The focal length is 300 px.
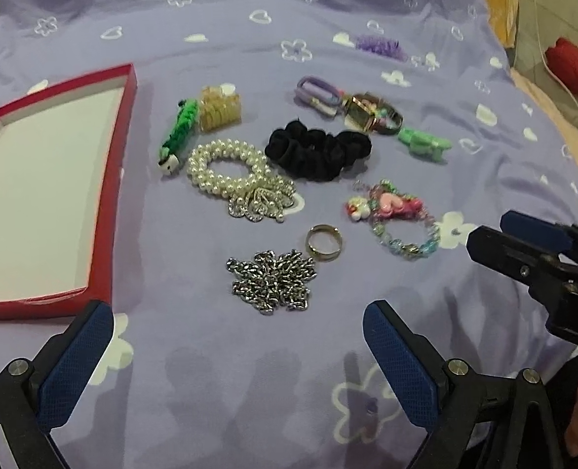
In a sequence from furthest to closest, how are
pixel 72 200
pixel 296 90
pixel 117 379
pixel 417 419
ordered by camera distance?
pixel 296 90 → pixel 72 200 → pixel 117 379 → pixel 417 419

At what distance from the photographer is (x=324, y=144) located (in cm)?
24.3

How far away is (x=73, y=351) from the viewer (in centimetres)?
7.0

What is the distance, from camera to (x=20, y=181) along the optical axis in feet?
0.650

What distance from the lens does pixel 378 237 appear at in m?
0.203

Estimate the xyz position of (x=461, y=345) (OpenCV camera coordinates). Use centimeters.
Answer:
(11.0, 6.9, 15.9)

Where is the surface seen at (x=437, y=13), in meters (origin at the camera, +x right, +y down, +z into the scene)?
(0.383, -0.505, 0.519)

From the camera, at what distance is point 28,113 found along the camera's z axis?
0.257 metres

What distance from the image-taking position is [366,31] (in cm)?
47.7

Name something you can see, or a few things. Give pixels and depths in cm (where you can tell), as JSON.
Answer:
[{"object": "beaded charm bracelet", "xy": [392, 217]}, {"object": "purple scrunchie", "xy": [380, 46], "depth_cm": 38.5}, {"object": "empty red tray", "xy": [114, 167], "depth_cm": 19.5}, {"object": "ring", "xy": [324, 241]}, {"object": "pearl bracelet", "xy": [228, 173]}, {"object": "black scrunchie", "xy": [316, 151], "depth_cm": 23.0}]

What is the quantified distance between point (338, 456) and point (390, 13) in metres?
0.721

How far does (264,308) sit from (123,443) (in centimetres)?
10.3

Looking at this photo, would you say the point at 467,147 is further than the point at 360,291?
Yes

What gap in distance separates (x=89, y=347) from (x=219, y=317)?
0.265ft

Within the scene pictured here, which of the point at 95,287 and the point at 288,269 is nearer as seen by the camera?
the point at 95,287

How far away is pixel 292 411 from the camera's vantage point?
0.421ft

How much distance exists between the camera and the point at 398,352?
89 millimetres

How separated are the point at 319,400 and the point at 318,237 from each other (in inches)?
4.01
